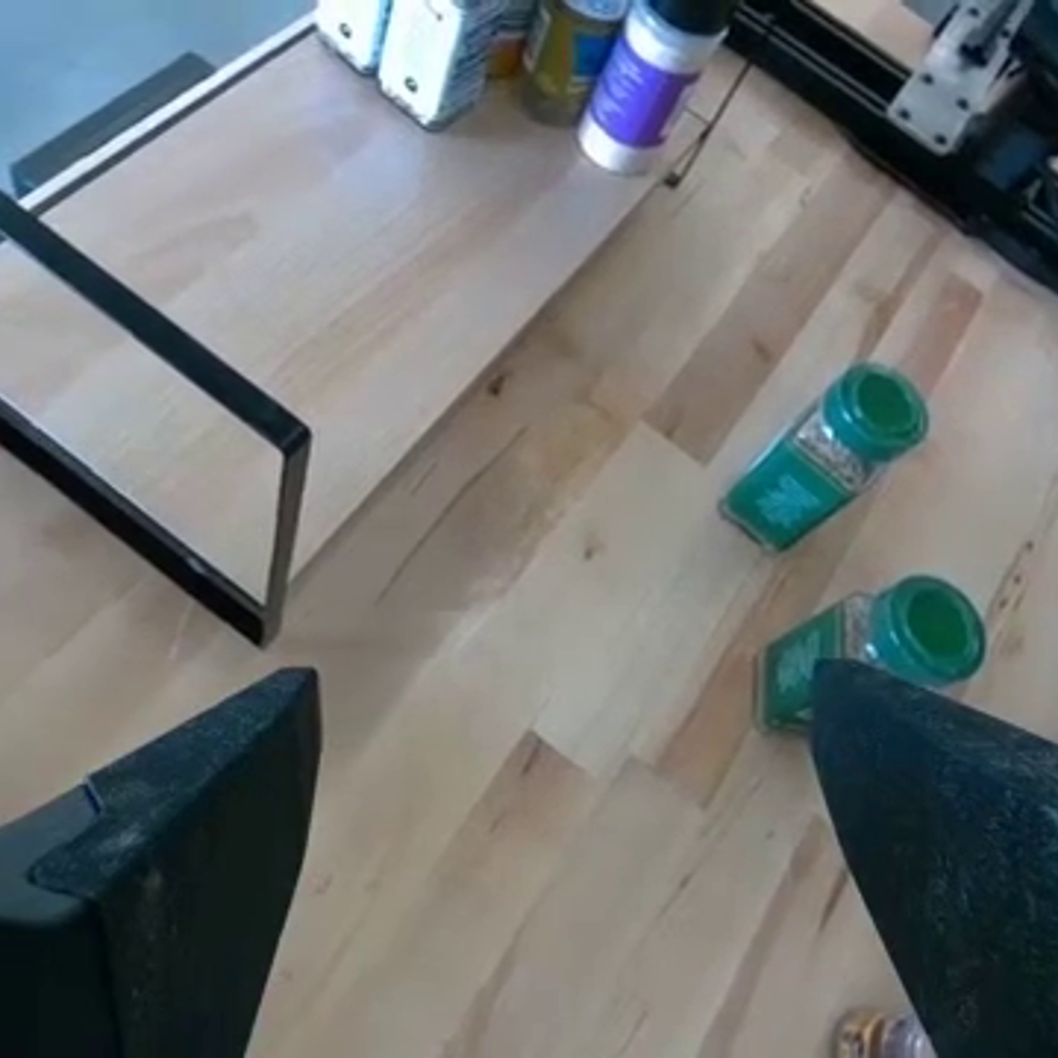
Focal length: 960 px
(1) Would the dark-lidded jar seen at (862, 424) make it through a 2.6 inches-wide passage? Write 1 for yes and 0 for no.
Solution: 1
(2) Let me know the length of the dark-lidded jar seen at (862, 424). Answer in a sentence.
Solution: Taking its longest dimension, the dark-lidded jar seen at (862, 424) measures about 4.2 inches.
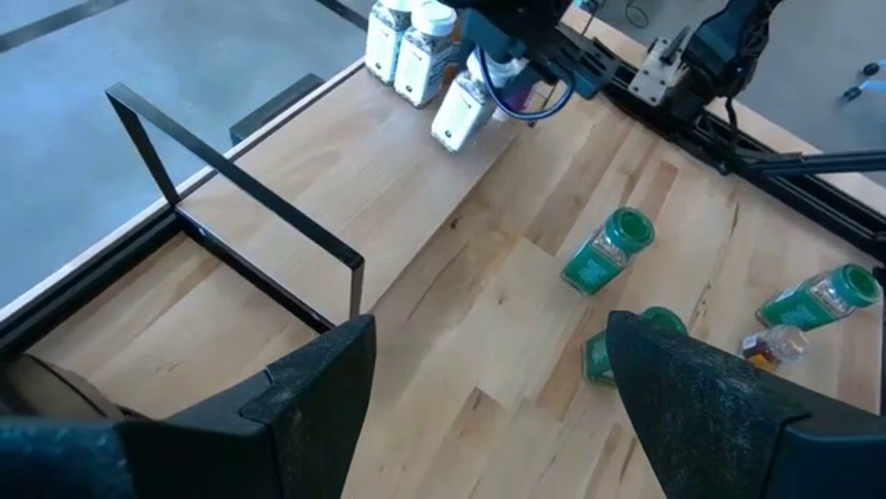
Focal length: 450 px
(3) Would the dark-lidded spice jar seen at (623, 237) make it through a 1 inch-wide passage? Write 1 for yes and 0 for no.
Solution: 0
